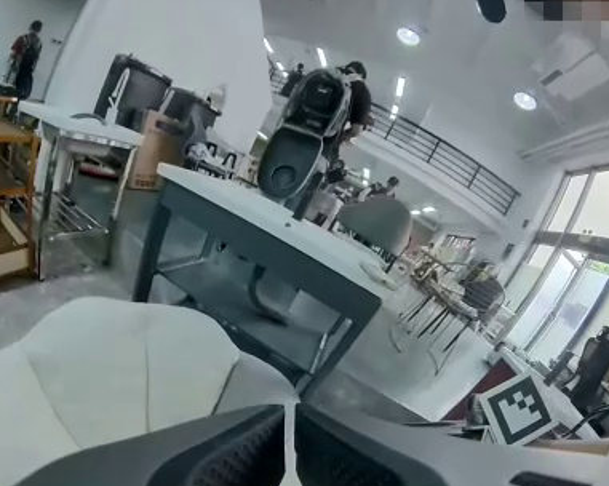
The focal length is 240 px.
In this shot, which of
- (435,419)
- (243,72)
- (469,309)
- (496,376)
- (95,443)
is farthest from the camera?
(243,72)

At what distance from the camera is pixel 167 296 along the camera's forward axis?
96.9 cm

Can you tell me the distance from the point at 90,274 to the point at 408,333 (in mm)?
2341

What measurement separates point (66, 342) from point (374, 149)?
637.5 cm

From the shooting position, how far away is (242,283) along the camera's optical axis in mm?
990

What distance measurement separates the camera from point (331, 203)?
6.454 feet

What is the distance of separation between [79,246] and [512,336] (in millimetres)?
6062

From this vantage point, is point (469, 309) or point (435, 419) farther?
point (469, 309)

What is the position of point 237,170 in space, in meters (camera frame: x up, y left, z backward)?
(0.933, 0.833, -2.976)

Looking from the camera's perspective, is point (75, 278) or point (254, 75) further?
point (254, 75)

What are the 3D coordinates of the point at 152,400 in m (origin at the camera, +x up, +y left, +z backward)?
(-0.329, 0.325, -0.389)

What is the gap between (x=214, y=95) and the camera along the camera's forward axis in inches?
125.23

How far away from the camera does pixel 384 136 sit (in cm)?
573.4

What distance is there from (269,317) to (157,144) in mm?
1969

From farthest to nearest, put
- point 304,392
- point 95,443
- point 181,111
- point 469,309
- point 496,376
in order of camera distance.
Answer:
point 181,111 → point 469,309 → point 496,376 → point 304,392 → point 95,443

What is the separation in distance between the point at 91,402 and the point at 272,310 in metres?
0.617

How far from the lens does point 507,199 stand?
503.5 centimetres

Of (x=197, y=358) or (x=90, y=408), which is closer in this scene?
(x=90, y=408)

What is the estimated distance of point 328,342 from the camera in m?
0.868

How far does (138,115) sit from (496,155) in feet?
22.140

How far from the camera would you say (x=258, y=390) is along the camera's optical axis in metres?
0.521

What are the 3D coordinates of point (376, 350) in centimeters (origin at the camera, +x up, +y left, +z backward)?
(-62.6, -43.4, -130.5)

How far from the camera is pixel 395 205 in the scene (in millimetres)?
1280
